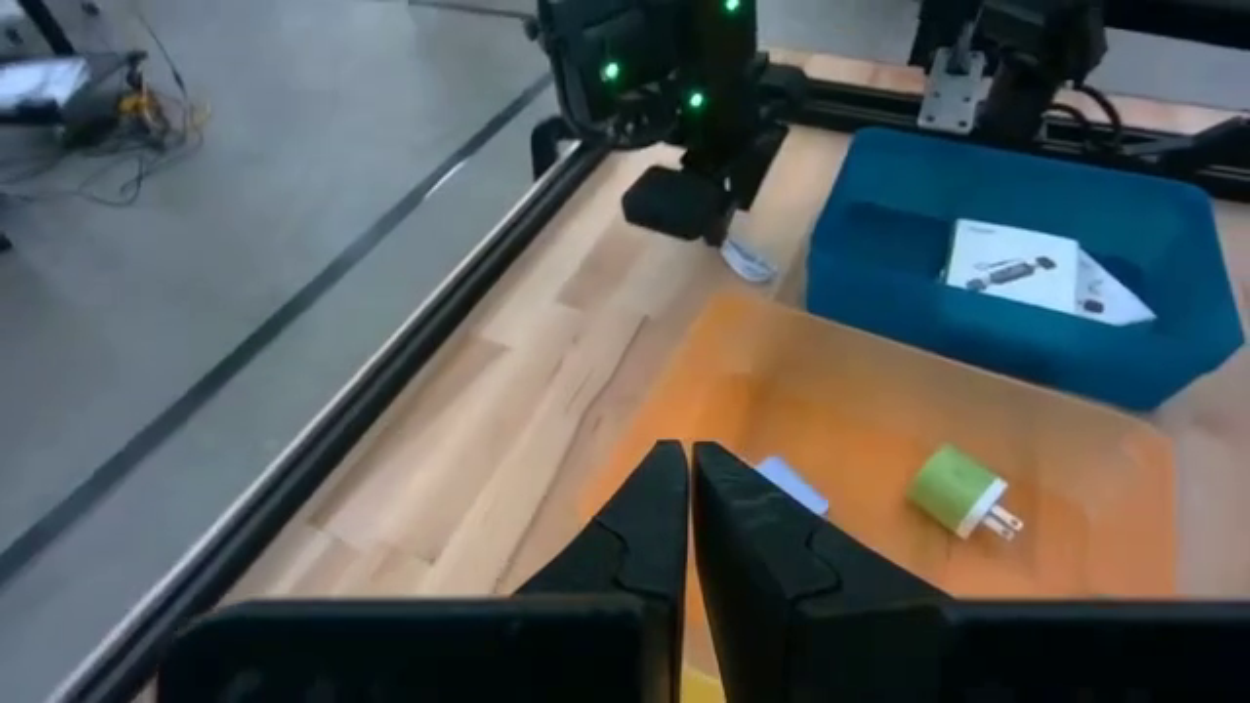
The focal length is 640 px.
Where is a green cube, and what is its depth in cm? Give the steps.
Pixel: (959, 487)
Edge pixels: (932, 518), (977, 462)
Apparent size = sqrt((977 - 932)^2 + (518 - 462)^2) = 72 px
True size: about 4.0 cm
Distance from the camera = focal length * true size / apparent size = 640 * 4.0 / 72 = 35.6 cm
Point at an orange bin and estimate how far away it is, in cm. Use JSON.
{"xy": [1094, 434], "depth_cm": 33.7}
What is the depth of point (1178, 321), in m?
0.418
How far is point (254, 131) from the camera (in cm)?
256.3
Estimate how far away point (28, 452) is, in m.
1.552
